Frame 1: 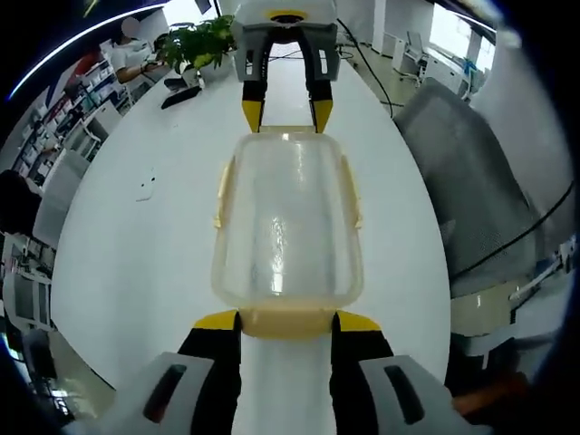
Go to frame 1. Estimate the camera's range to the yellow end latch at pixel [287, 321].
11.1 centimetres
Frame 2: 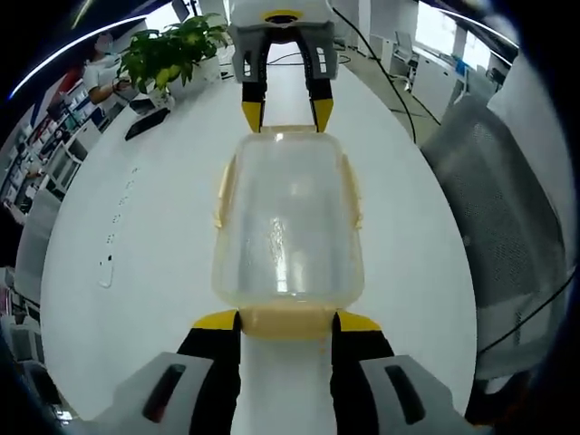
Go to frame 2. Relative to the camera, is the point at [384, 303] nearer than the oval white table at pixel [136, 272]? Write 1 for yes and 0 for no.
1
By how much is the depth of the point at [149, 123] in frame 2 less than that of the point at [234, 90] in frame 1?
9.3 centimetres
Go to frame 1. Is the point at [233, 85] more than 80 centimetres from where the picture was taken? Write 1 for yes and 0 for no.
0
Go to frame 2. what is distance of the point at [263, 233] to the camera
20.5 centimetres
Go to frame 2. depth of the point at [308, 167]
21.2 centimetres
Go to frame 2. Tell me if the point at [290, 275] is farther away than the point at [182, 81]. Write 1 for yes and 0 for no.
0
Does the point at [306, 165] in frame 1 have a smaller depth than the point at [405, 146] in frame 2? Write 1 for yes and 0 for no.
1
